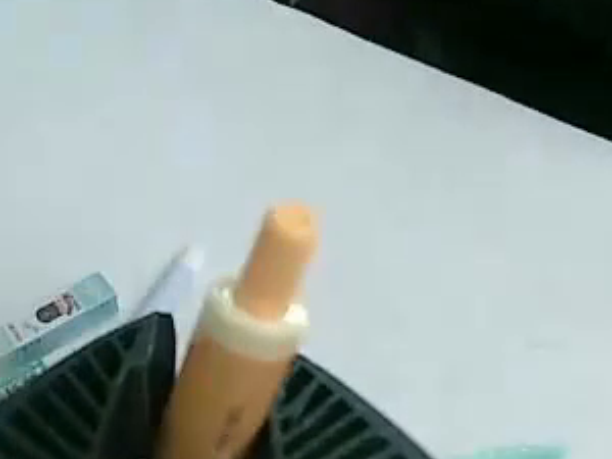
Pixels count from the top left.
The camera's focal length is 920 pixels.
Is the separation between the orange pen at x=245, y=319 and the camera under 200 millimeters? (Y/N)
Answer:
Y
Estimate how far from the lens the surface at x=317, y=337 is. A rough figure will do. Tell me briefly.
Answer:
The depth of the surface at x=317, y=337 is 428 millimeters.
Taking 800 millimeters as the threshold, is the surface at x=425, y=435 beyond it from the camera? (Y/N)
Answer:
N
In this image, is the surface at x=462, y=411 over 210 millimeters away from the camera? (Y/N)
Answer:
Y
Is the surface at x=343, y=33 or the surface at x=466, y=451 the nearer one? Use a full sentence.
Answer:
Looking at the surface at x=343, y=33 and the surface at x=466, y=451, what sits nearer the lens is the surface at x=466, y=451.
